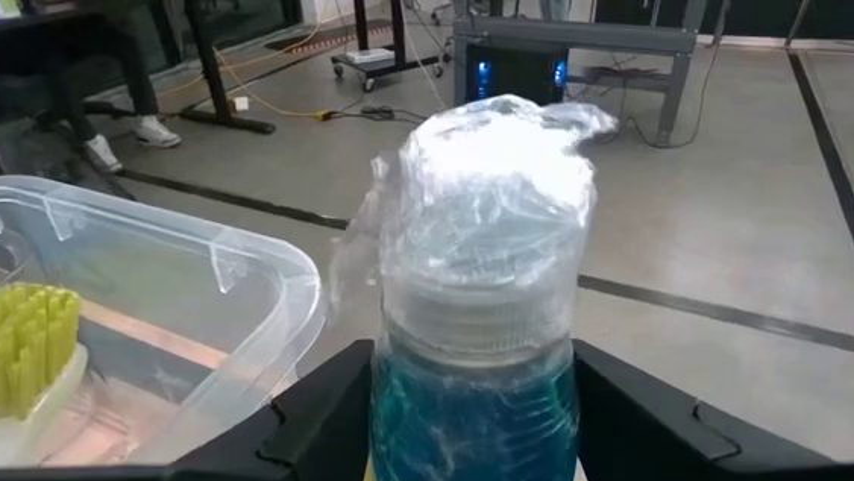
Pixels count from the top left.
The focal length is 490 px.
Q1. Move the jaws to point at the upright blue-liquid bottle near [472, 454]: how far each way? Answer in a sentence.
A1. Go 3 mm left and 4 mm down.

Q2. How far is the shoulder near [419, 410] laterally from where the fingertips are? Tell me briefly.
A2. Just about 12 mm left.

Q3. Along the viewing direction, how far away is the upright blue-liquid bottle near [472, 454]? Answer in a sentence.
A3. I'd say 86 mm.

